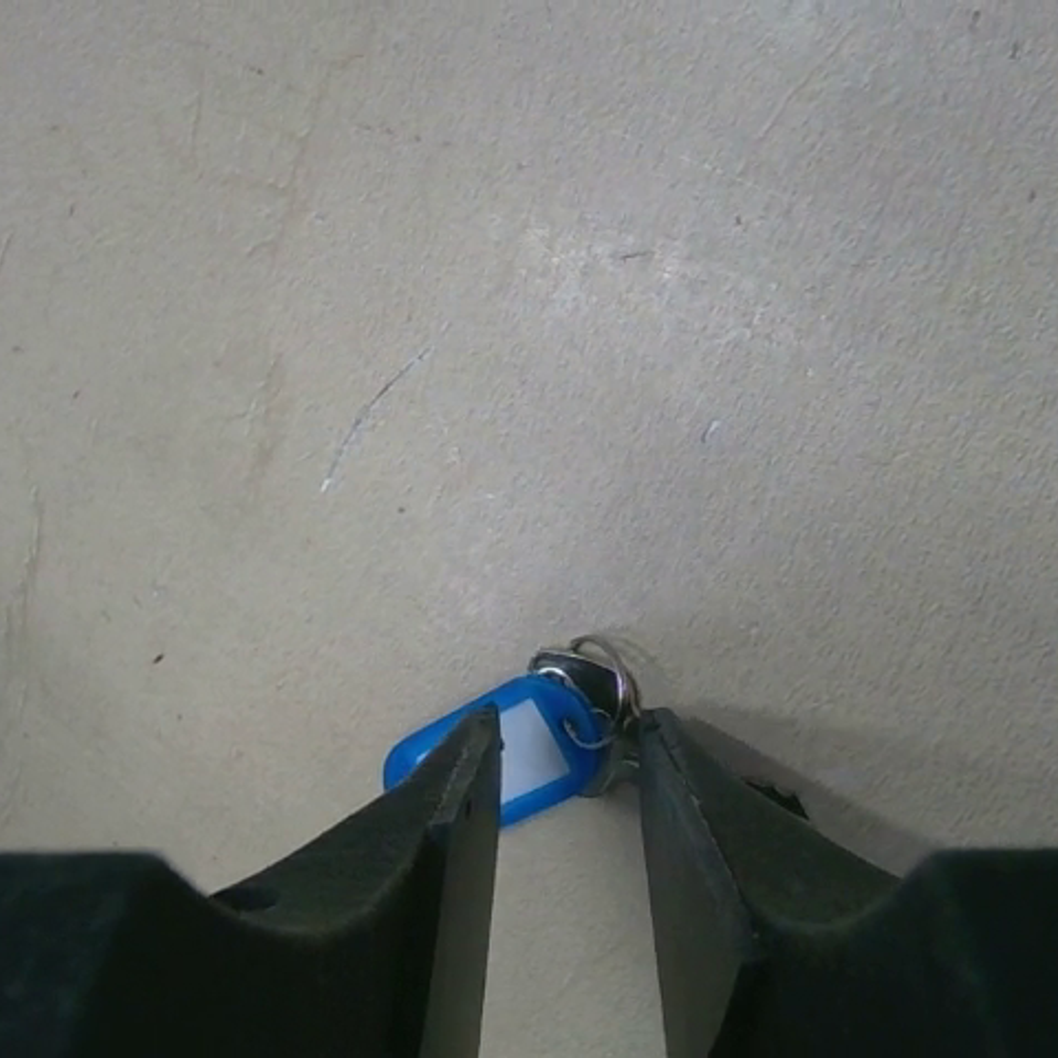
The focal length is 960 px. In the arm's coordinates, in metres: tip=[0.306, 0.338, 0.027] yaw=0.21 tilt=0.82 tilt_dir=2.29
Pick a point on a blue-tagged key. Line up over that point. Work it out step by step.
Blue-tagged key: pixel (549, 726)
Where the gripper would land: (598, 696)
Offset right in the image ≈ -0.007 m
Offset up in the image ≈ -0.006 m
Image right, in the arm's axes = (cos(yaw), sin(yaw)) = (cos(0.21), sin(0.21)) = (0.978, 0.208)
Image up, in the arm's axes = (-sin(yaw), cos(yaw)) = (-0.208, 0.978)
Move = offset right × image right + offset up × image up = -0.007 × (0.978, 0.208) + (-0.006) × (-0.208, 0.978) = (-0.006, -0.007) m
Target = tip + move = (0.306, 0.338) + (-0.006, -0.007) = (0.300, 0.331) m
Length of the move = √((-0.006)² + (-0.007)²) = 0.009 m
Lined up before moving (within 0.02 m)? 0.009 < 0.02, so yes
